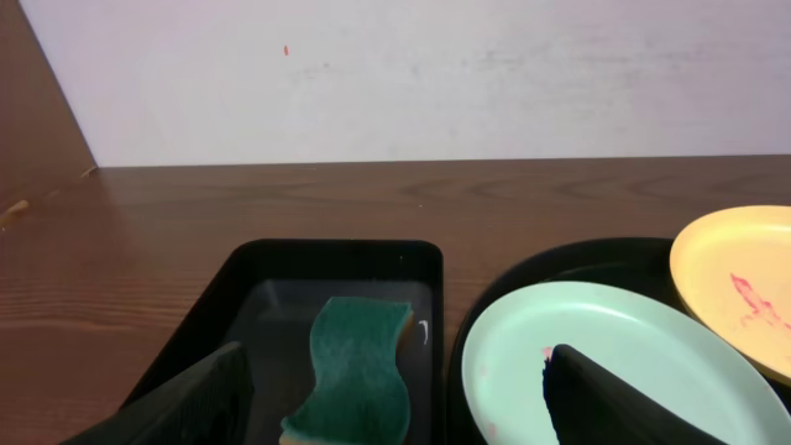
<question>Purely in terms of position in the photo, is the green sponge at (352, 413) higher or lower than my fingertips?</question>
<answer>lower</answer>
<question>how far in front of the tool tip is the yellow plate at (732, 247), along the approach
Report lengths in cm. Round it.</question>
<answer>24cm</answer>
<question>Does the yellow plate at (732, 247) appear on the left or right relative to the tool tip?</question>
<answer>right</answer>
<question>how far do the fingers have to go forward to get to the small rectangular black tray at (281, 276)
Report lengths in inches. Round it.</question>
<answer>10in</answer>
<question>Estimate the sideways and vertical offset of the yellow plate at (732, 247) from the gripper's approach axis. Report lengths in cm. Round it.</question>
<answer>right: 30cm / down: 10cm</answer>
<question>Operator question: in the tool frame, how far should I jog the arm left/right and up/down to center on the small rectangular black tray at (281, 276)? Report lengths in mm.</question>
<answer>left: 112mm / down: 143mm</answer>
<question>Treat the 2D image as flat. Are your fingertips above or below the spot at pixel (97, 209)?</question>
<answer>below</answer>
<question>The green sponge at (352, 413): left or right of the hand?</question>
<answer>left</answer>
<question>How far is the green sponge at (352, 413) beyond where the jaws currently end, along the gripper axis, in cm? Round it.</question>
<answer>9cm</answer>
